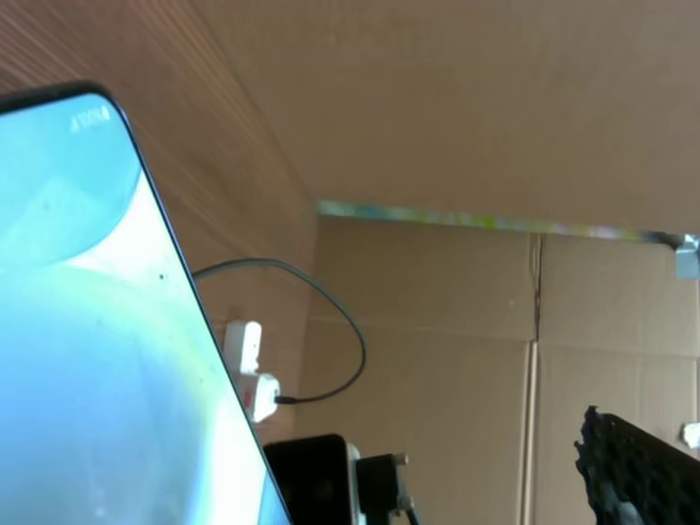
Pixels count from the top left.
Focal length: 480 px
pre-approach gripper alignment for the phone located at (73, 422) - 39 millimeters to the left; 25 millimeters up.
